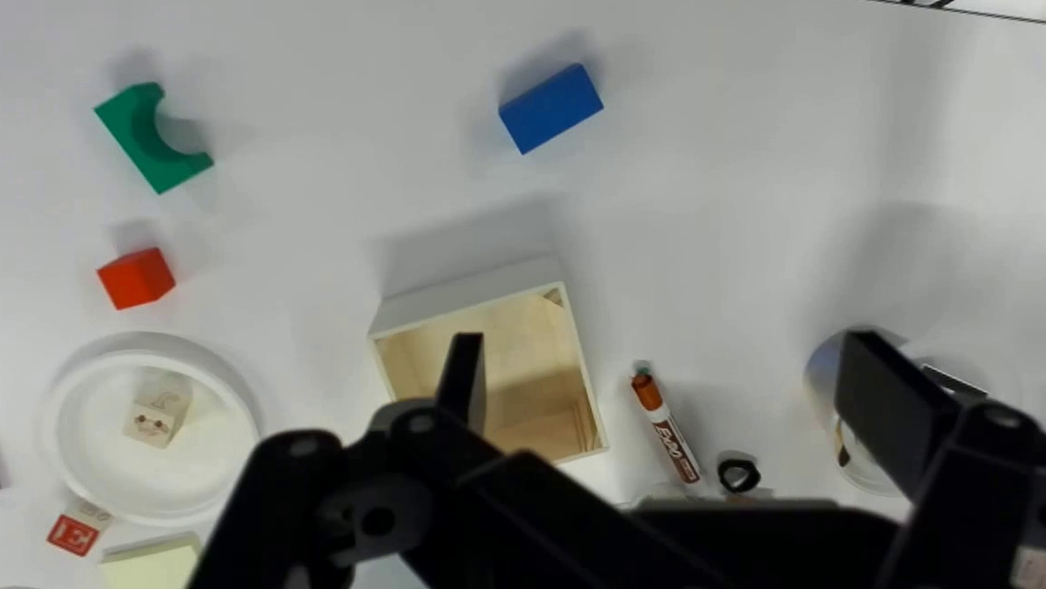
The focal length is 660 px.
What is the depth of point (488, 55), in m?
0.427
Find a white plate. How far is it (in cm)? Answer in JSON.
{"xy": [71, 427], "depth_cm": 50.4}
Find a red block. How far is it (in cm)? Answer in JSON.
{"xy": [136, 279], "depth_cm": 43.5}
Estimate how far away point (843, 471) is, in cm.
54.6
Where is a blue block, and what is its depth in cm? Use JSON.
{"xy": [551, 107], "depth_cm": 41.7}
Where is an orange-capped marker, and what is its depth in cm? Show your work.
Pixel: (666, 430)
Edge pixels: (634, 364), (693, 484)
Size in the image = sqrt((693 - 634)**2 + (484 - 364)**2) = 134 px
Physical size ~ 11.4 cm
Distance = focal length * physical size / size in the image = 660 * 11.4 / 134 = 56.1 cm
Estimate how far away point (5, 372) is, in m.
0.484
